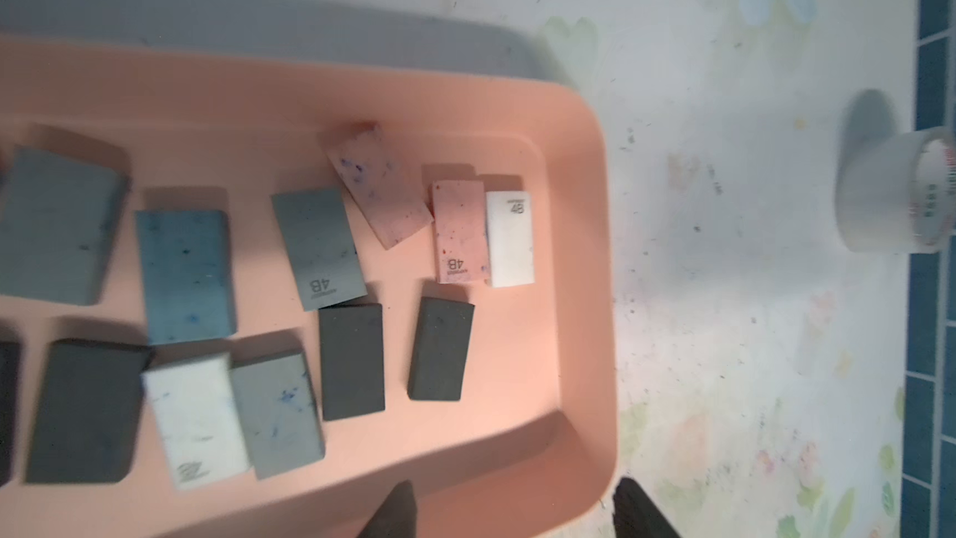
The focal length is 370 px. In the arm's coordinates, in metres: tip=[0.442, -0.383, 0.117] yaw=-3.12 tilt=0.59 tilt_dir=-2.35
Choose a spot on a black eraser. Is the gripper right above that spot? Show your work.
Black eraser: pixel (352, 325)
Where the gripper would land: (433, 377)
Gap right in the image: about -0.034 m
Gap up in the image: about 0.027 m
Image right, in the arm's axes = (cos(yaw), sin(yaw)) = (cos(-3.12), sin(-3.12)) = (-1.000, -0.022)
Image up, in the arm's axes = (-sin(yaw), cos(yaw)) = (0.022, -1.000)
Move = gap right * image right + gap up * image up = -0.034 * (-1.000, -0.022) + 0.027 * (0.022, -1.000) = (0.035, -0.026) m
Target = tip + move = (0.442, -0.383) + (0.035, -0.026) = (0.477, -0.409) m
Length of the move = sqrt(0.035^2 + (-0.026)^2) = 0.044 m
Lined up (within 0.02 m)? 0.044 >= 0.02, so no
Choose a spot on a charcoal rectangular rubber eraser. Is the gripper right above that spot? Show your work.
Charcoal rectangular rubber eraser: pixel (444, 321)
Where the gripper would land: (433, 377)
Gap right in the image: about 0.005 m
Gap up in the image: about 0.025 m
Image right, in the arm's axes = (cos(yaw), sin(yaw)) = (cos(-3.12), sin(-3.12)) = (-1.000, -0.022)
Image up, in the arm's axes = (-sin(yaw), cos(yaw)) = (0.022, -1.000)
Move = gap right * image right + gap up * image up = 0.005 * (-1.000, -0.022) + 0.025 * (0.022, -1.000) = (-0.004, -0.025) m
Target = tip + move = (0.442, -0.383) + (-0.004, -0.025) = (0.438, -0.408) m
Length of the move = sqrt((-0.004)^2 + (-0.025)^2) = 0.025 m
Lined up (within 0.02 m)? 0.025 >= 0.02, so no
